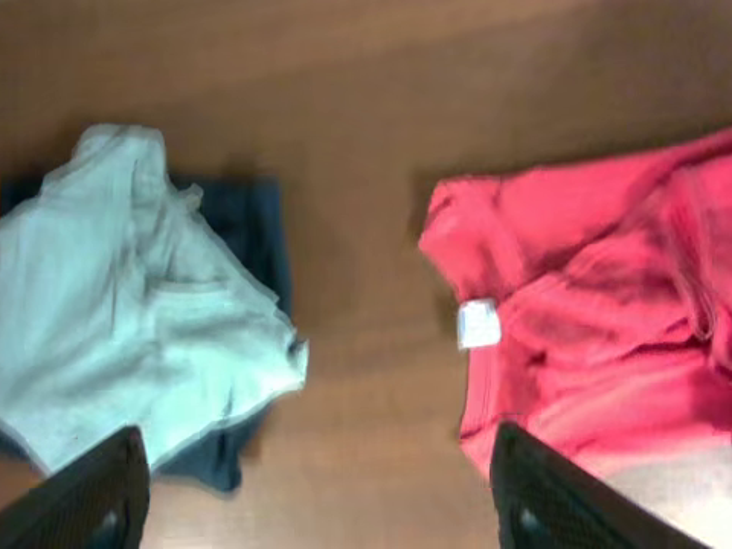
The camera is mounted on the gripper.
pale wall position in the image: No pale wall visible.
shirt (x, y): [627, 322]
